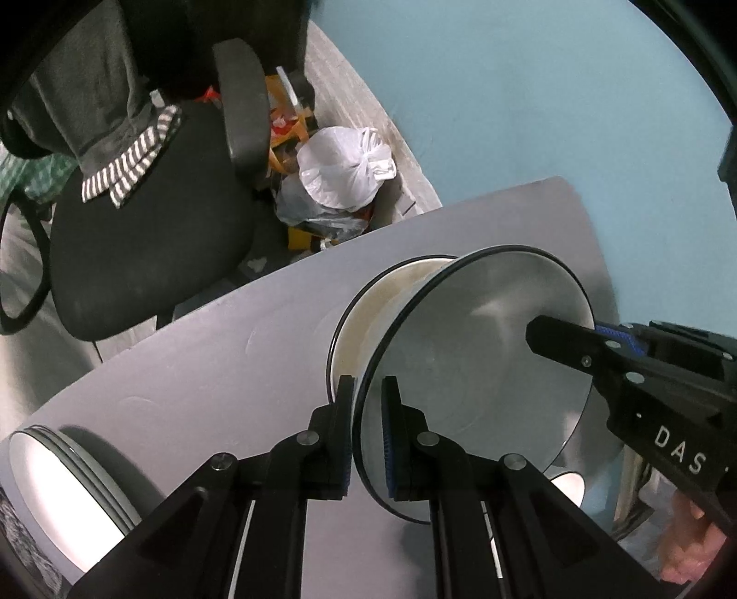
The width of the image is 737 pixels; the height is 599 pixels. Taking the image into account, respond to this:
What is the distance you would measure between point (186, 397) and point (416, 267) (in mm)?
159

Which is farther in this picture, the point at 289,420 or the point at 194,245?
the point at 194,245

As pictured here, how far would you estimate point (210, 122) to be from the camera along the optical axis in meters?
0.346

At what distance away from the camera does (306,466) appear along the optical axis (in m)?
0.069

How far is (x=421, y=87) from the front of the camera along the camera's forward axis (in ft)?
1.140

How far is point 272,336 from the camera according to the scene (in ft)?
0.534

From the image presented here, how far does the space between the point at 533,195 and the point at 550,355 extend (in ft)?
0.578

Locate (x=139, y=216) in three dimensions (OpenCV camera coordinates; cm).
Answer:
(-36.3, -15.2, 32.5)

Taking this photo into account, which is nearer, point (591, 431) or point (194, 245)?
point (591, 431)

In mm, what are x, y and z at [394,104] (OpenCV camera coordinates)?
(54, -396, 436)

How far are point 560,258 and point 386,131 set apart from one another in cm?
46.6

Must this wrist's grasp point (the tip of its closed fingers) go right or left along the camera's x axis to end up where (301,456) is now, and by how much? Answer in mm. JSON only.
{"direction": "left", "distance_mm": 18}

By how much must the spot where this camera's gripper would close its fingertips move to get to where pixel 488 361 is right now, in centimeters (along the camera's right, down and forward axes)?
(6.2, -0.9, 0.2)

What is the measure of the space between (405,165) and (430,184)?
79 millimetres

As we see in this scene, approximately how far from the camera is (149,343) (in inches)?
5.72

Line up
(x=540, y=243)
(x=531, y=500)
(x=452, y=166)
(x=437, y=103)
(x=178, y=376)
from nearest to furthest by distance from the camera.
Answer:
(x=531, y=500) < (x=178, y=376) < (x=540, y=243) < (x=437, y=103) < (x=452, y=166)

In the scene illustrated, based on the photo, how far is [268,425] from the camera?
15.9 centimetres

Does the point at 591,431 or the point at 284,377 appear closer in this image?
the point at 284,377

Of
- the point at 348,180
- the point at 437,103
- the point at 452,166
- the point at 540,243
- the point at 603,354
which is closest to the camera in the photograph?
the point at 603,354

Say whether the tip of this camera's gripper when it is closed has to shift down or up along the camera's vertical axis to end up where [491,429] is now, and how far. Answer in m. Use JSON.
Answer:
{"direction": "down", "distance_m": 0.029}

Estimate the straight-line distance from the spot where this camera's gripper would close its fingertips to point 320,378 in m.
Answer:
0.046

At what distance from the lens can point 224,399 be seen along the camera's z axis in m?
0.155

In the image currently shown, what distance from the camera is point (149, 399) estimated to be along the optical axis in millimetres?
143

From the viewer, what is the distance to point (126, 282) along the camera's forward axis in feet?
1.050

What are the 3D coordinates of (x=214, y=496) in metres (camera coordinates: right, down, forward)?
(-0.038, 0.046, 0.052)

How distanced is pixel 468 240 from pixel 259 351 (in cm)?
16.0

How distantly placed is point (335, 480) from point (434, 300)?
0.084 metres
